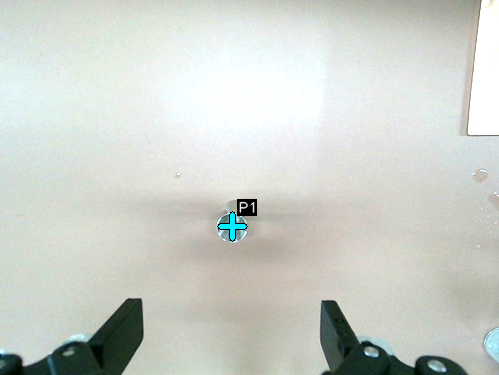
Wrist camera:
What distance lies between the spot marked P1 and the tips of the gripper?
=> 0.320 m
